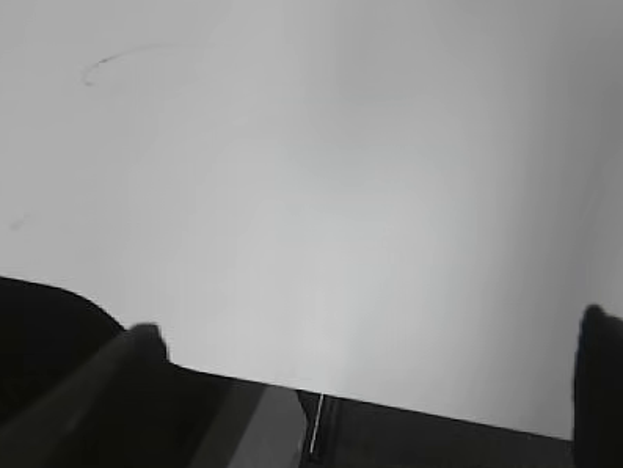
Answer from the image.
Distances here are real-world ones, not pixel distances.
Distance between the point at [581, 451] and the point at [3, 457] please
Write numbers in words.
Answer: Seventy-nine millimetres.
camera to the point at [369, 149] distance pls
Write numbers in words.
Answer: Three hundred eighteen millimetres.
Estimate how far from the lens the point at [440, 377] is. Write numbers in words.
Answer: Three hundred thirty millimetres.
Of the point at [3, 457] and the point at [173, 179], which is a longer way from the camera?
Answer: The point at [173, 179].
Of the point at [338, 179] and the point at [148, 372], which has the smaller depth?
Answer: The point at [148, 372].
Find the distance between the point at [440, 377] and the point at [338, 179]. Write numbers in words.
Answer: Ninety-six millimetres.
